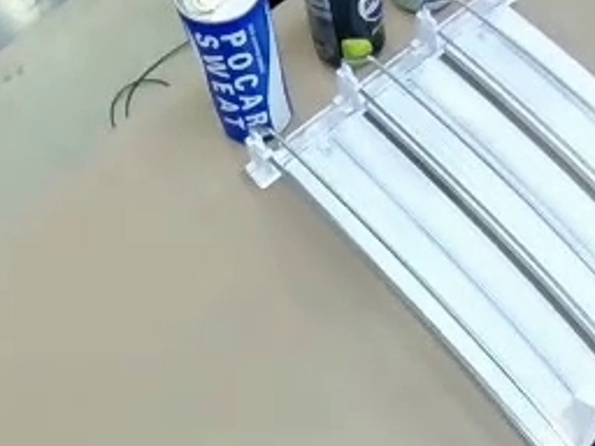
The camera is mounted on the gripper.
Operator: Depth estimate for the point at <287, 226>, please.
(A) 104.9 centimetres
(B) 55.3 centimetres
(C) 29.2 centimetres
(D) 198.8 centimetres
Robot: (B)
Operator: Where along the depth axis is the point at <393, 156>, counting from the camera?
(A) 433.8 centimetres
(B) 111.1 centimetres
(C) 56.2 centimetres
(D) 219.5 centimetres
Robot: (C)
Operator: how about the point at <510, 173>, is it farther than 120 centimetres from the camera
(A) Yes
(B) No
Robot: (B)
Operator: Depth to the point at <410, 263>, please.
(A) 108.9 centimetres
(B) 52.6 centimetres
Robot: (B)
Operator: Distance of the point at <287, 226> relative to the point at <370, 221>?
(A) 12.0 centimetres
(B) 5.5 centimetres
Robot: (B)
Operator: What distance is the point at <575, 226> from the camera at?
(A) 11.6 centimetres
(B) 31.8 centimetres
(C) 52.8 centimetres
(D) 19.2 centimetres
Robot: (C)
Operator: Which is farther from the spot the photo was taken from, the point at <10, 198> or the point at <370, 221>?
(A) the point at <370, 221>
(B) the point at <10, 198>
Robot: (B)
